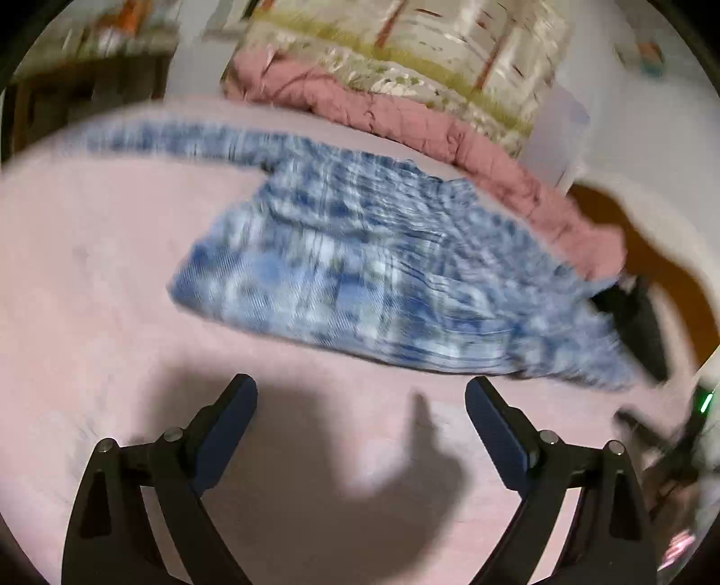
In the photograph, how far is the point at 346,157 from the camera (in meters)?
0.471

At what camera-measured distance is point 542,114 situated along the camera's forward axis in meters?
1.006

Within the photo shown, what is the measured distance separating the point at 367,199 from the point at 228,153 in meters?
0.196

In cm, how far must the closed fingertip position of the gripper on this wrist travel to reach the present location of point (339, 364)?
1.5

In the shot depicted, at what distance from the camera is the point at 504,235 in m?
0.523

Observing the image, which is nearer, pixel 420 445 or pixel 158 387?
pixel 158 387

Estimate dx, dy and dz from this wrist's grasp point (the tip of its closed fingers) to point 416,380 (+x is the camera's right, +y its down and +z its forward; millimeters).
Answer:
(34, 11, 21)

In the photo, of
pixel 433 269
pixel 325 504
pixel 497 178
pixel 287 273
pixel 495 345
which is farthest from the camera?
pixel 497 178

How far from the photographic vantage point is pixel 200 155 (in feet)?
0.897

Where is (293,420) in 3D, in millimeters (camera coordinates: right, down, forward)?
(-28, 53, 110)

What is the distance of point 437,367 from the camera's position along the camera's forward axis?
0.509 ft

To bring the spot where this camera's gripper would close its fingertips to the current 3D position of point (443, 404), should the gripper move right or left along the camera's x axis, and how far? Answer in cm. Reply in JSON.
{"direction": "right", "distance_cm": 4.9}

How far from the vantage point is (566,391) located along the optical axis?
0.193 m

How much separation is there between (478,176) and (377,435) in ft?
3.485

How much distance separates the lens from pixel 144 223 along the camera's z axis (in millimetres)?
166

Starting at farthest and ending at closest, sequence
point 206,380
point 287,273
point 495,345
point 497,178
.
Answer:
point 497,178 → point 495,345 → point 287,273 → point 206,380

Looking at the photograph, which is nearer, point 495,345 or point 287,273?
point 287,273

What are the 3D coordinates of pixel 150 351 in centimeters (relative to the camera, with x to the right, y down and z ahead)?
(-10.1, 2.5, 10.6)

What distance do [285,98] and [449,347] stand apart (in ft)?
3.168

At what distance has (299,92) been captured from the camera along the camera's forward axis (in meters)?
0.728

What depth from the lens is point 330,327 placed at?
0.453 feet

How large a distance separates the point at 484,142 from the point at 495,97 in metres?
0.400

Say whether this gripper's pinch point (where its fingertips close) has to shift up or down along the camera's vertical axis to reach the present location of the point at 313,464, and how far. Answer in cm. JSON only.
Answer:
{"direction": "down", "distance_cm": 3.3}

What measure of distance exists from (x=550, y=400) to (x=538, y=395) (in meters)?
0.017

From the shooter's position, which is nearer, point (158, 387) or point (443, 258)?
point (158, 387)

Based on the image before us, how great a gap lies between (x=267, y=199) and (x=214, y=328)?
15.6 centimetres

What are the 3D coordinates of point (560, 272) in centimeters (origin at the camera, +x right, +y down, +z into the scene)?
(45.7, -6.4, 49.5)
